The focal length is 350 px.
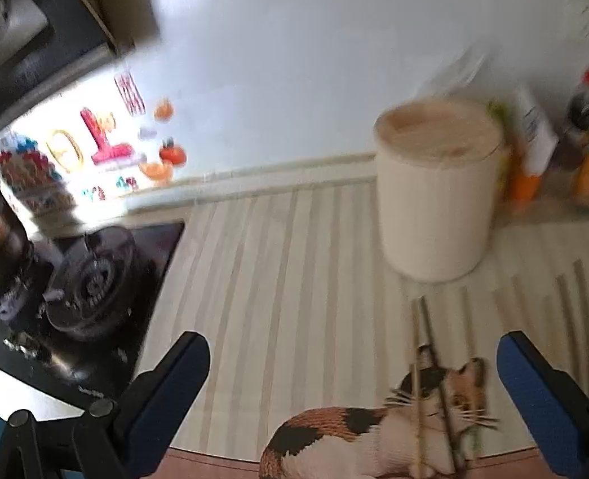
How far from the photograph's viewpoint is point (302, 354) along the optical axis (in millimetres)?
419

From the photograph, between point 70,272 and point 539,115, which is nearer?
point 539,115

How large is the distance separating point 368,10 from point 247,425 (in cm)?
52.6

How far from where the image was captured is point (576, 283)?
0.355 meters

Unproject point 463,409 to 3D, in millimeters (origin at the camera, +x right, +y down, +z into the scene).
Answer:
(176, 189, 315)

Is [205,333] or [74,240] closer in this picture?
[205,333]

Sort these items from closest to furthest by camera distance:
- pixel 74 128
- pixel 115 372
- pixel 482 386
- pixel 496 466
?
pixel 496 466, pixel 482 386, pixel 115 372, pixel 74 128

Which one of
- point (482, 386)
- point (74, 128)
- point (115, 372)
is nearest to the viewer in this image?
point (482, 386)

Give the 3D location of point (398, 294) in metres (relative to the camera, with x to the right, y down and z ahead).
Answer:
(0.133, 0.073, 0.436)

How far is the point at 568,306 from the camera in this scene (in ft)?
1.118

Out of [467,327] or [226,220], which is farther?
[226,220]

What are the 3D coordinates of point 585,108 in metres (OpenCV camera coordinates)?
(0.442, -0.204, 0.370)

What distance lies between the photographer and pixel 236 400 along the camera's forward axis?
39.7 centimetres

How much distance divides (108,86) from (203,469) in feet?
1.891

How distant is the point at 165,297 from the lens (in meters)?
0.538

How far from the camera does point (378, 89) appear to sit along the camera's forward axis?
450 millimetres

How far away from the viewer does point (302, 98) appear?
48.0 centimetres

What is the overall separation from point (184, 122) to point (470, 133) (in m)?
0.433

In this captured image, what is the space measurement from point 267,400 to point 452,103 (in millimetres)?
415

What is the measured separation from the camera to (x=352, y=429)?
1.114ft

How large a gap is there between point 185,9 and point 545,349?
0.635 meters

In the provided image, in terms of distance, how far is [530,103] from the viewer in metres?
0.377

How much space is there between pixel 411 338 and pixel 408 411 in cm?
9.2
